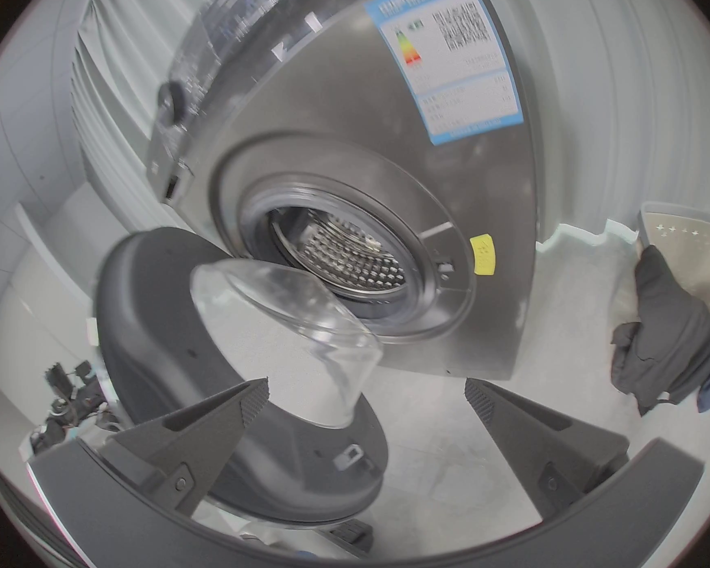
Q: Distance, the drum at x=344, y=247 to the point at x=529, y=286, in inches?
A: 19.2 in
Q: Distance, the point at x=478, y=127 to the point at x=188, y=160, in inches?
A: 13.5 in
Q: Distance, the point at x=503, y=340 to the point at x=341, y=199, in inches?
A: 12.7 in
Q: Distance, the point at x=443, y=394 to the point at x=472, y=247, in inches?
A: 20.0 in
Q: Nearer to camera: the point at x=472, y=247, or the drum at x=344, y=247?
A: the point at x=472, y=247
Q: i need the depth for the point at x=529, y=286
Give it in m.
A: 0.194 m
